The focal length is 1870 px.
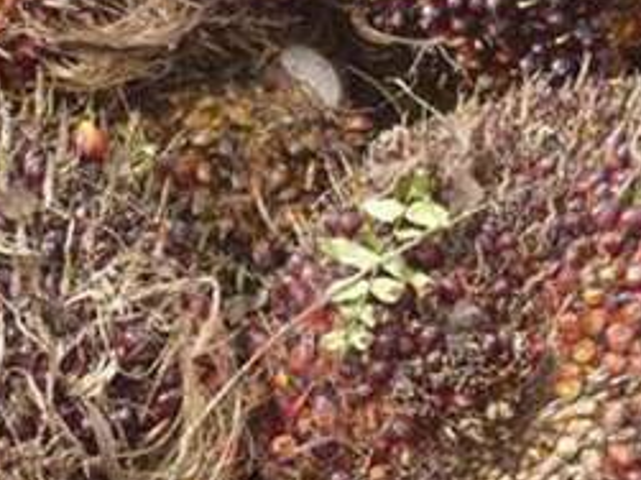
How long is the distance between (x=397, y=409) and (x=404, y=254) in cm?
14

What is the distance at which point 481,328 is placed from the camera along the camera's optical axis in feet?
5.49

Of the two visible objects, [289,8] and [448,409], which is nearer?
[448,409]

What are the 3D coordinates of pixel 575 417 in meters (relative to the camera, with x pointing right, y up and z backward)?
(0.22, -0.15, -1.66)

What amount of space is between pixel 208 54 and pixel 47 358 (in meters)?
0.45

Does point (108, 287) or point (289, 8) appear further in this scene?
point (289, 8)

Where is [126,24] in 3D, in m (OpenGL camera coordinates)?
(-0.19, 0.21, -1.83)

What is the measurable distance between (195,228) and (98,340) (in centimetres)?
21

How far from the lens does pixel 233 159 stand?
1.92m

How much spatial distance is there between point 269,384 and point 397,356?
0.45 feet

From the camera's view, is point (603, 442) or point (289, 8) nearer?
point (603, 442)

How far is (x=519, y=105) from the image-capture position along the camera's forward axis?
186cm

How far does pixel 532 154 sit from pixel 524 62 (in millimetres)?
190

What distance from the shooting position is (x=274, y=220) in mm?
1906

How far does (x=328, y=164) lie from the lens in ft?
6.34

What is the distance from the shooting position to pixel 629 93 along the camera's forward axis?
184 cm

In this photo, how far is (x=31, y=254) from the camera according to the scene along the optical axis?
170 cm

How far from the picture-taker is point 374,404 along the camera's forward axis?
1678 millimetres

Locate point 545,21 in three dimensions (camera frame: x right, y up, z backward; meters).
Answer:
(0.23, 0.22, -1.94)

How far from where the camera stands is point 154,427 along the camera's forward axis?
5.51ft

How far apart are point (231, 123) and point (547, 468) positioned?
1.66 feet
